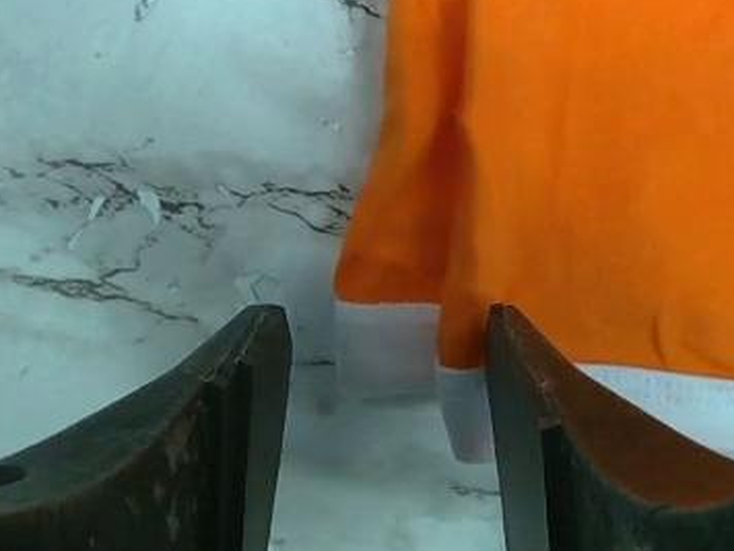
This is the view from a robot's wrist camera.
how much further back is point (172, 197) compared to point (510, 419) ~1.3 inches
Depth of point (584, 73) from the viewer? ~5.6 inches
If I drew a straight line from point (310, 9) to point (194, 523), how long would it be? ~3.6 inches
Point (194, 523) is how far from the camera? ~3.6 inches
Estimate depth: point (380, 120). ~5.9 inches
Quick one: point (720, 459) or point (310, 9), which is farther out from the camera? Point (310, 9)
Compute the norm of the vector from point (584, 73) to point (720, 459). ~3.3 inches
